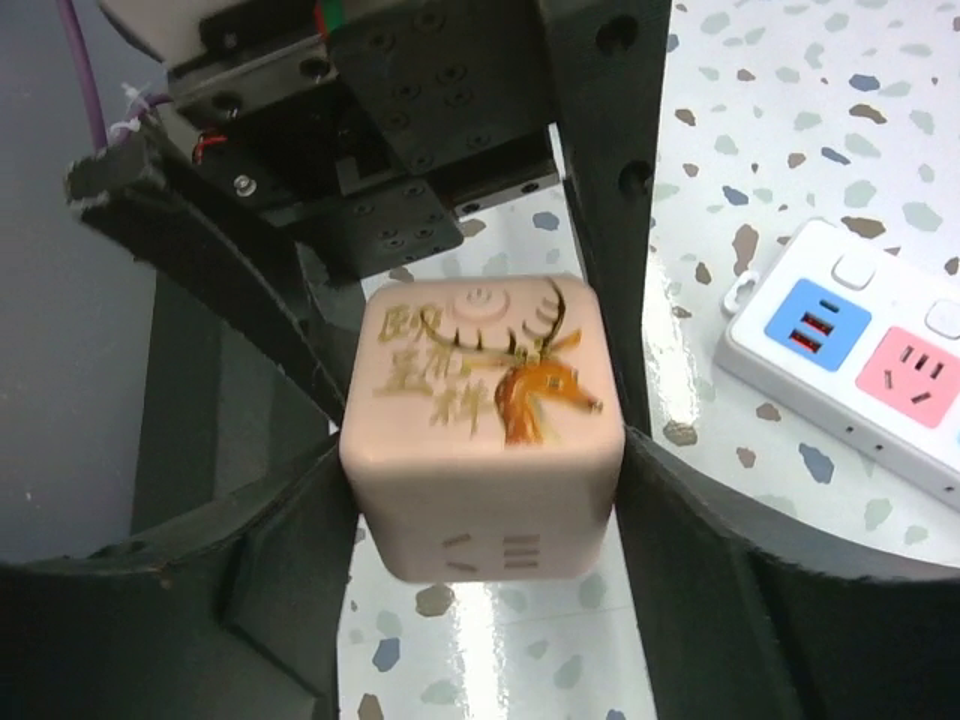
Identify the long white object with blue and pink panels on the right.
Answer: It is a power strip with sockets and USB ports.
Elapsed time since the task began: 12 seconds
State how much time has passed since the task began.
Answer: 12 seconds have passed since the task began.
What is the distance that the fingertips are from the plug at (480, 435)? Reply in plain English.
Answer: The plug at (480, 435) lies roughly 3.6 centimetres from the fingertips.
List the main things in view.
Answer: Black gripper, pale pink cube with sockets, white power strip, speckled surface, purple cable.
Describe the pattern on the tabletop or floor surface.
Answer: It is white with scattered grey-green, brown and blue speckles like terrazzo.
